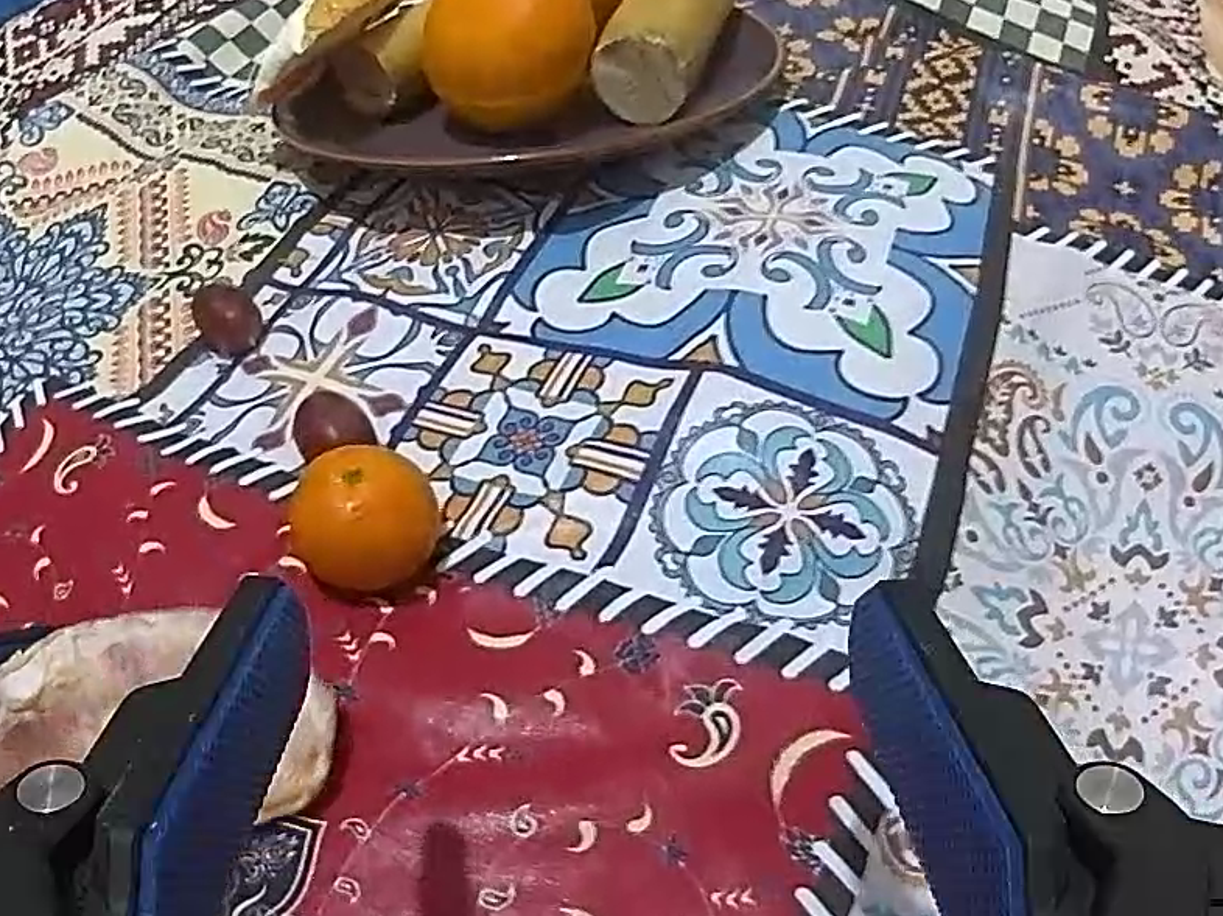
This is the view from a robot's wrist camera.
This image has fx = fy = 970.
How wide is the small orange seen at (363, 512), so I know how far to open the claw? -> The small orange seen at (363, 512) is approximately 0.034 m in width.
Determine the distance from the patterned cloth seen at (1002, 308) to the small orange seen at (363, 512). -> From the patterned cloth seen at (1002, 308) to the small orange seen at (363, 512) it is 0.184 m.
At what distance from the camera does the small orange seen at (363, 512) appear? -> Relative to the camera, the small orange seen at (363, 512) sits at a depth of 0.201 m.
